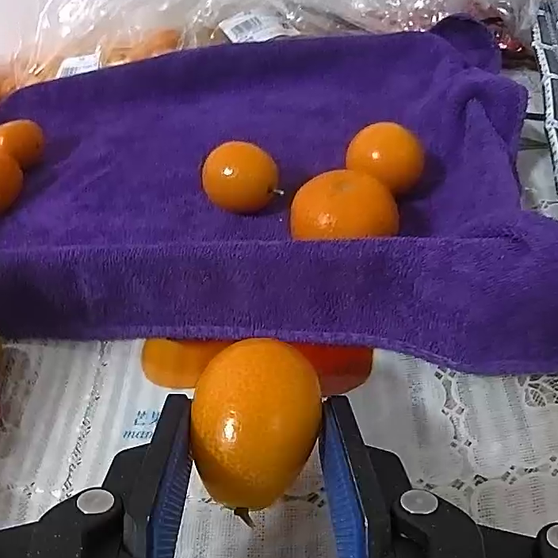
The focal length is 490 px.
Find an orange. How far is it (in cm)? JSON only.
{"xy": [257, 395], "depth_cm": 10.6}
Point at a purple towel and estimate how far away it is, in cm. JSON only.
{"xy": [487, 308], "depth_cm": 12.8}
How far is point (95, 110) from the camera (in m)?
0.330
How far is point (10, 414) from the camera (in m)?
0.165
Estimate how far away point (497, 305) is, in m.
0.126
